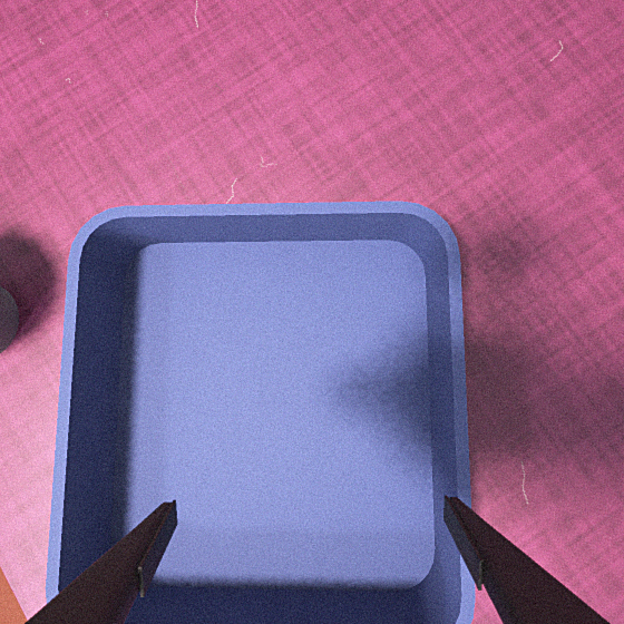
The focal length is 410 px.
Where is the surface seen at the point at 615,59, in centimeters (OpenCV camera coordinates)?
(21.1, -17.5, 28.7)

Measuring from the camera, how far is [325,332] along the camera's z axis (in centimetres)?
27.0

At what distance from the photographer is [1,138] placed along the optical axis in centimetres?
29.9

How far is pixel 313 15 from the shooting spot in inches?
11.82

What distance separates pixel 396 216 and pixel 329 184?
73mm

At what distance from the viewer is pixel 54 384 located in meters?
0.276

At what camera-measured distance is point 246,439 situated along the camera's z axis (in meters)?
0.264

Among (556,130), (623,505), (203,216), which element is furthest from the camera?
(556,130)

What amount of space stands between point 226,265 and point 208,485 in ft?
0.465

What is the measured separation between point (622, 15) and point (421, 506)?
0.363 m

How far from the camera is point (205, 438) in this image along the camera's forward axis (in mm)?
265

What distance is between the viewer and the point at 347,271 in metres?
0.274

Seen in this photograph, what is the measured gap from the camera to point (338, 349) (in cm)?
26.8

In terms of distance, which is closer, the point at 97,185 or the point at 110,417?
the point at 110,417

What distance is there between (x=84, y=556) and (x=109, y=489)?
0.038m

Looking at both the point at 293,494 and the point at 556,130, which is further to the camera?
the point at 556,130

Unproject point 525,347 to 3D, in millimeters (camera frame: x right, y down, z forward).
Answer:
(138, 23, 267)

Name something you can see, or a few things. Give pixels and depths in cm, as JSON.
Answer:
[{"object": "bin", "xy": [267, 410], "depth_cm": 26.5}]
